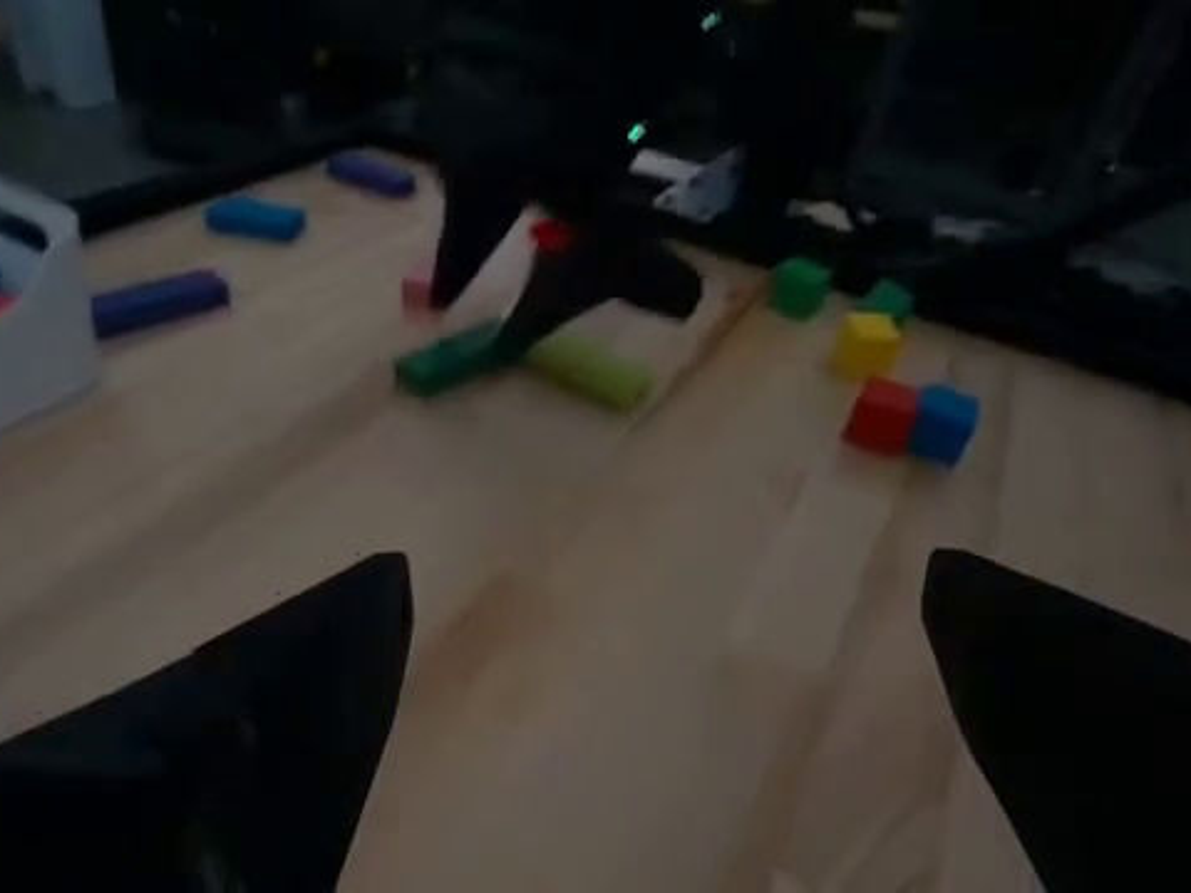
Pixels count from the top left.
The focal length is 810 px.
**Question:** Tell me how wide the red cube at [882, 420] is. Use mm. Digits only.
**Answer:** 32

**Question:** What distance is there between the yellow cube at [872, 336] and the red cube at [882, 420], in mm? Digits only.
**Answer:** 75

